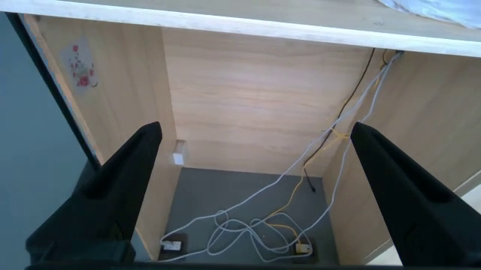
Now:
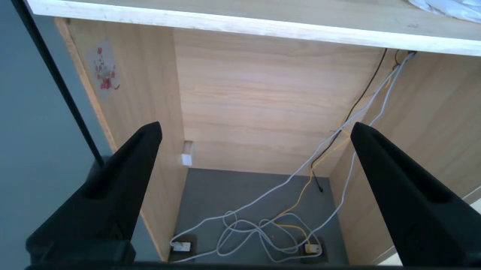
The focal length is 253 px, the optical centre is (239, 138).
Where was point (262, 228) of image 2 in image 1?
[253, 227]
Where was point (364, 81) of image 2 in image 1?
[353, 81]
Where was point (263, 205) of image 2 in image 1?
[255, 204]
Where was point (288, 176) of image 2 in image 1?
[279, 176]
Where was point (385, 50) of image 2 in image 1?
[373, 50]
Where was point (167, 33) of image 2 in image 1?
[155, 32]
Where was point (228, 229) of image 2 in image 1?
[219, 228]
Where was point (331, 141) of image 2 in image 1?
[323, 140]
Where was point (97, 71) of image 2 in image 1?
[72, 69]
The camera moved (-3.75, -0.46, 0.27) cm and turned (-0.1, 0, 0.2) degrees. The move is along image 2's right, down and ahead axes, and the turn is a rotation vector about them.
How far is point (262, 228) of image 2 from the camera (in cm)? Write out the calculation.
Match in image 1: (253, 227)
Lens distortion: small
With the camera's turn undone = (253, 227) rotated by (0.1, 0, -0.2) degrees = (253, 226)
Shift in x = 253 − 262 = -9 px, too small to triangulate
Depth ≈ 109.4 cm
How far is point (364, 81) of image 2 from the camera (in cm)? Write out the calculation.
Match in image 1: (353, 81)
Lens distortion: small
With the camera's turn undone = (353, 81) rotated by (0.1, 0, -0.2) degrees = (353, 80)
Shift in x = 353 − 364 = -11 px
Pixels from centre = 353 − 239 = 114 px
Depth = (focal length × move right − pixels from centre × move ahead) ÷ shift = (253 × (-3.75) − 114 × 0.27) ÷ (-11) = (-948.75 − 30.78) ÷ (-11) = -979.53 ÷ (-11) = 89.0 cm
